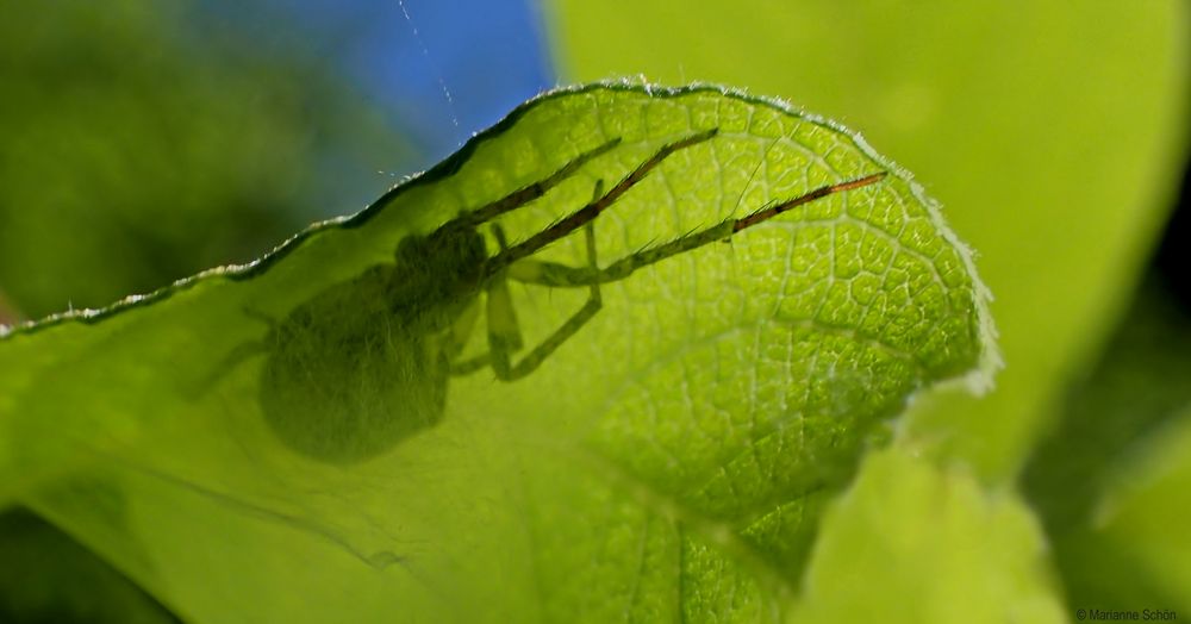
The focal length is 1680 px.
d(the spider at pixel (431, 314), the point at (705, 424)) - 0.009 meters
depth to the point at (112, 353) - 0.045 meters
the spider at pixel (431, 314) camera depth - 0.050 meters
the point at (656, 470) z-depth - 0.048 meters
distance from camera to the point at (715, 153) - 0.045 meters
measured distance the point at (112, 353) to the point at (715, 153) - 0.017 meters
